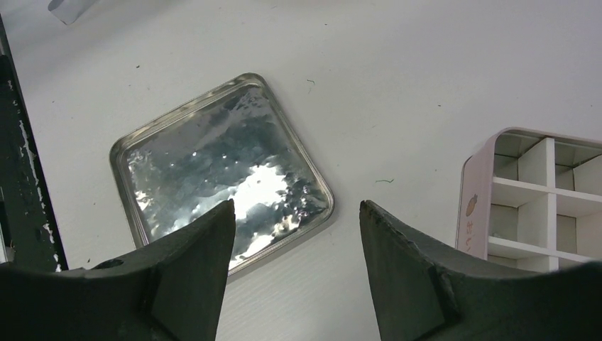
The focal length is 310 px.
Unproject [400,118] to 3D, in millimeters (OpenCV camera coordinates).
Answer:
(102, -54, 312)

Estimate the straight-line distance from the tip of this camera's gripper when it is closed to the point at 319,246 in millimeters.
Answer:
140

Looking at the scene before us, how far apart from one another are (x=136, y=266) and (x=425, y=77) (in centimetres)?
33.1

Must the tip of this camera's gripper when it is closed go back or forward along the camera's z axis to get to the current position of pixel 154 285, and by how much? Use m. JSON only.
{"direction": "back", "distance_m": 0.083}

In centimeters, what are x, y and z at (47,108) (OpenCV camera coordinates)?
(-30.5, -7.7, 36.9)

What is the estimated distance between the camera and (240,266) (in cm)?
27.6

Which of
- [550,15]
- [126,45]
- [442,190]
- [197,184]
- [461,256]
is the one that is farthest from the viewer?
[126,45]

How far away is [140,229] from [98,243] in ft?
0.156

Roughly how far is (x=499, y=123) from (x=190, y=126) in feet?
1.038

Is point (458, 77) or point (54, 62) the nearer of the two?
point (458, 77)

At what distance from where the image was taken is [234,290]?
27.3 centimetres

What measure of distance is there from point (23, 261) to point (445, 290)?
1.293ft

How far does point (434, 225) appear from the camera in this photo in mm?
274

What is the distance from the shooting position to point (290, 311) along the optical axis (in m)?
0.263

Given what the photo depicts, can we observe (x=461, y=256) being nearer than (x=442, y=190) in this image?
Yes

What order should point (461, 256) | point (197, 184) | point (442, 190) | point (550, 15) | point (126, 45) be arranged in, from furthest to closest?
point (126, 45) → point (550, 15) → point (197, 184) → point (442, 190) → point (461, 256)

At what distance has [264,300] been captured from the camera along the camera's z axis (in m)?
0.268

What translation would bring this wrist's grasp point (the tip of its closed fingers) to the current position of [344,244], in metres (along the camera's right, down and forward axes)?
(0.042, 0.049, 0.127)

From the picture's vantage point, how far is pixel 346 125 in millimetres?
316

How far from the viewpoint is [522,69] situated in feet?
1.037

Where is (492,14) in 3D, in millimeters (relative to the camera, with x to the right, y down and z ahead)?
(217, -177, 342)

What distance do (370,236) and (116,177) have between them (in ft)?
0.961

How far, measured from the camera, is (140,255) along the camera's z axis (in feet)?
0.270

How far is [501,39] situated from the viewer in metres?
0.330

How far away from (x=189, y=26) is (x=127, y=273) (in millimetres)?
399

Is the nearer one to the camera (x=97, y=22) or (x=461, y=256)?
(x=461, y=256)

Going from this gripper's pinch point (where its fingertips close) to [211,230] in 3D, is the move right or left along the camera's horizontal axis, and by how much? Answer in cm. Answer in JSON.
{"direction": "left", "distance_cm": 2.9}
